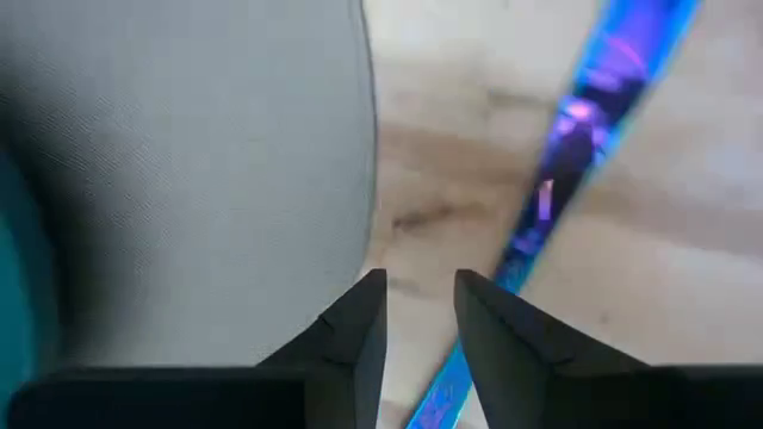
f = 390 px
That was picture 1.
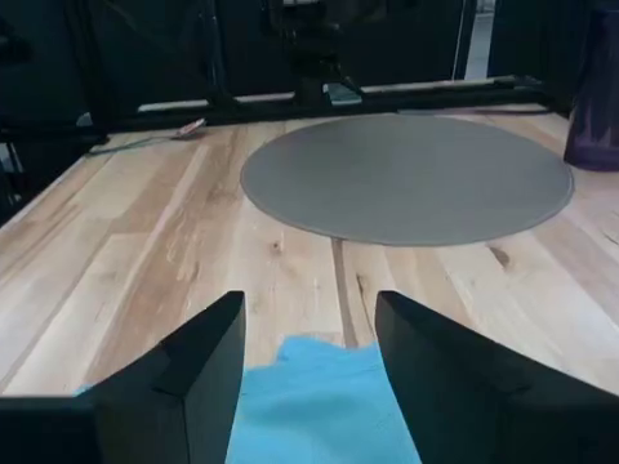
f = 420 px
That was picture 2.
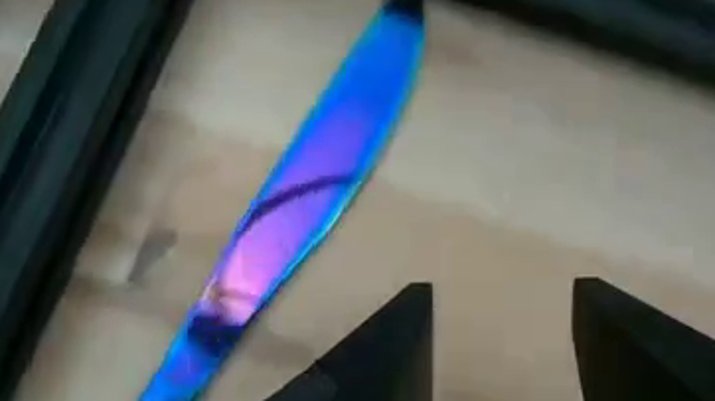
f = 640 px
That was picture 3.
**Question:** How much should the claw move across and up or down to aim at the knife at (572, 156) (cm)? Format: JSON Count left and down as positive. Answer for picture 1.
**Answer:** {"left_cm": -4.7, "down_cm": -3.1}

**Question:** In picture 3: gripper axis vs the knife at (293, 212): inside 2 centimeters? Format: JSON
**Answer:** {"estimate": false}

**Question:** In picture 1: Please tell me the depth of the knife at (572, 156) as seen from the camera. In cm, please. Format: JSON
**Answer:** {"estimate_cm": 11.8}

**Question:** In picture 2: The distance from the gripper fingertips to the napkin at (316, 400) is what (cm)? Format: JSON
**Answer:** {"estimate_cm": 14.8}

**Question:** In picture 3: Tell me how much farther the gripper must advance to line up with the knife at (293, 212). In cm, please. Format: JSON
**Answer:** {"estimate_cm": 5.1}

